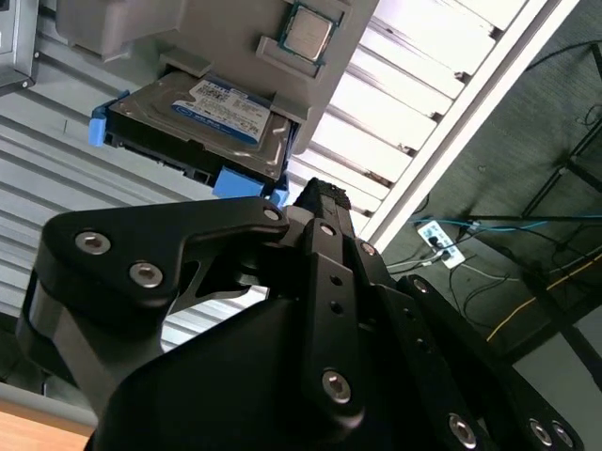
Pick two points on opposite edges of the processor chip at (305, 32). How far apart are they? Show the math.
Actual size ≈ 3.3 cm
Endpoints: (288, 24), (326, 43)
Size in pixels = √((326 − 288)² + (43 − 24)²) = 42 px
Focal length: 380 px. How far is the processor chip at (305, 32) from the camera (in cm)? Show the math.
Depth = focal length × actual size / size in pixels = 380 × 3.3 / 42 = 29.9 cm
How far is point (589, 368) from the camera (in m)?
1.050
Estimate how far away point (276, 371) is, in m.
0.069
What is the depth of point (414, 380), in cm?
7.2
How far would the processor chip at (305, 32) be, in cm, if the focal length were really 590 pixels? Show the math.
Depth = focal length × actual size / size in pixels = 590 × 3.3 / 42 = 46.4 cm
